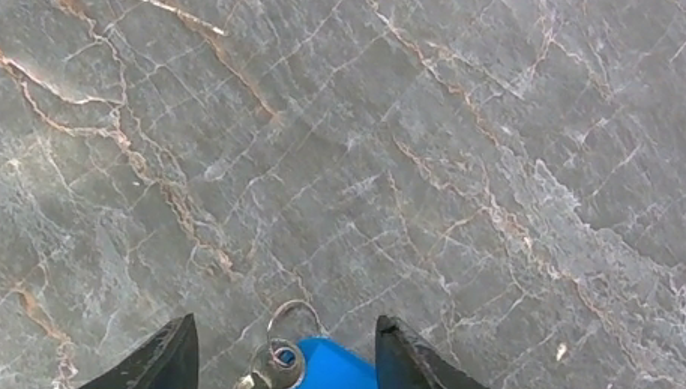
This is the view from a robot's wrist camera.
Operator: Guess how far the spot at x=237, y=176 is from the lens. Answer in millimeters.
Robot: 183 millimeters
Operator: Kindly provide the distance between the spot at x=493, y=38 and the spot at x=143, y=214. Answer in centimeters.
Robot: 12.4 centimeters
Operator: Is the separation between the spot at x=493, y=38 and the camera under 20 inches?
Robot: yes
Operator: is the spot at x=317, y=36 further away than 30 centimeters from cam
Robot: no
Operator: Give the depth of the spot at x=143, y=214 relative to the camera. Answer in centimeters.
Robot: 17.2 centimeters
